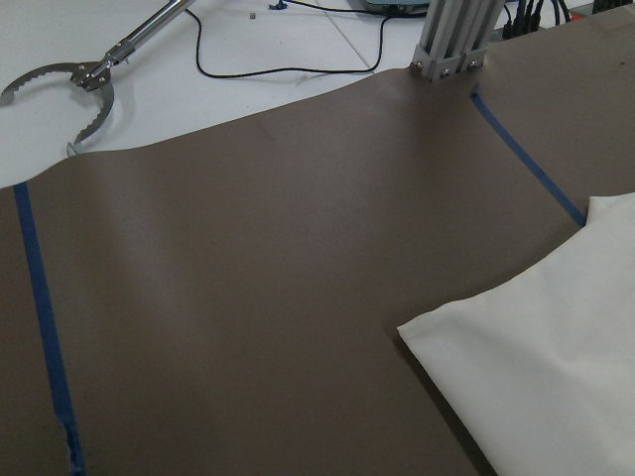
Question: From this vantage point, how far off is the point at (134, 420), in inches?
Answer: ~10.9 inches

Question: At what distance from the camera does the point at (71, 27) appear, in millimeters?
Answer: ~633 millimeters

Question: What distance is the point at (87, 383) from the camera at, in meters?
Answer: ~0.288 meters

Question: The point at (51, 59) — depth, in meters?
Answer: ~0.595 meters

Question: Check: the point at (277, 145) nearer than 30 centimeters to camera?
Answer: Nope

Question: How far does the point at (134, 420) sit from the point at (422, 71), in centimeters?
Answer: ~38.4 centimeters

